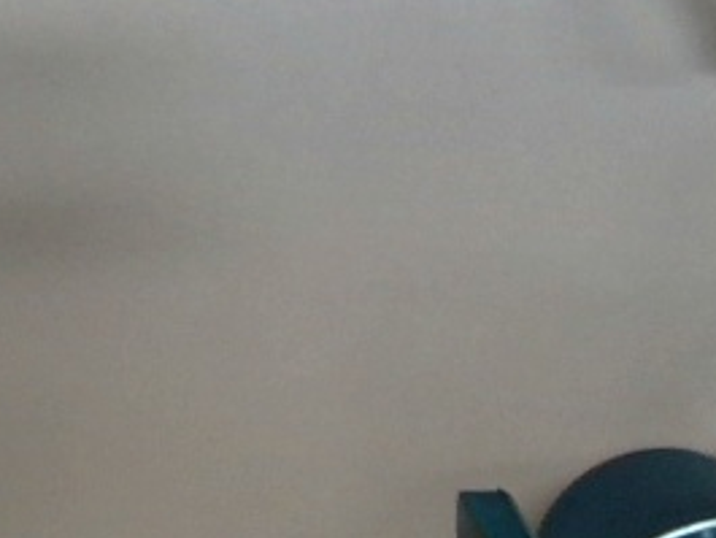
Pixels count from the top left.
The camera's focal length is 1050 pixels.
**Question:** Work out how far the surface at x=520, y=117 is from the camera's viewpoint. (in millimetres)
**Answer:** Seen from the camera, the surface at x=520, y=117 lies at a depth of 596mm.

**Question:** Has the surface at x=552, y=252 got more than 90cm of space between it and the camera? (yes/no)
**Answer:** No

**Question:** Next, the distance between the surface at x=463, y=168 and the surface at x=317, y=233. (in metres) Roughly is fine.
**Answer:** Measured in 3D, the distance from the surface at x=463, y=168 to the surface at x=317, y=233 is 0.09m.

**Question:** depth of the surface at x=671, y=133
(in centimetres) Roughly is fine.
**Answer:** Relative to the camera, the surface at x=671, y=133 sits at a depth of 61cm.

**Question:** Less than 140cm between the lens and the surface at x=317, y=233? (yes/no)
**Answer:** Yes

